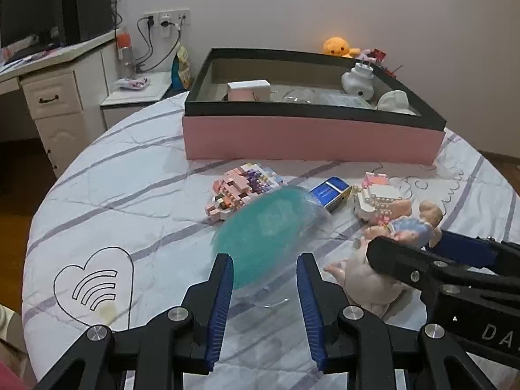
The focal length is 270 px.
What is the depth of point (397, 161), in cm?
26.5
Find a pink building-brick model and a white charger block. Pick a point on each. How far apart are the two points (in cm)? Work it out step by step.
Pink building-brick model: pixel (239, 186), depth: about 18.8 cm
White charger block: pixel (259, 87), depth: about 29.2 cm
Difference in the image plane: about 11.3 cm
Depth difference = 29.2 - 18.8 = 10.4 cm
Distance = sqrt(difference in the image plane^2 + depth difference^2) = sqrt(11.3^2 + 10.4^2) = 15.4 cm
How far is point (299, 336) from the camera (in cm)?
13.0
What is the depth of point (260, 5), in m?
1.093
